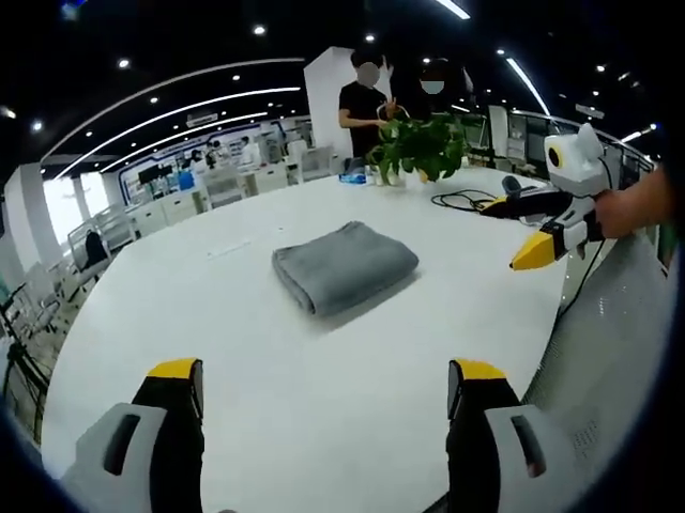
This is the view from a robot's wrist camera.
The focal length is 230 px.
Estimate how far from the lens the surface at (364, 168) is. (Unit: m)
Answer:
Approximately 0.933 m
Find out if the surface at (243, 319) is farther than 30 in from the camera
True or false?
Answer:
False
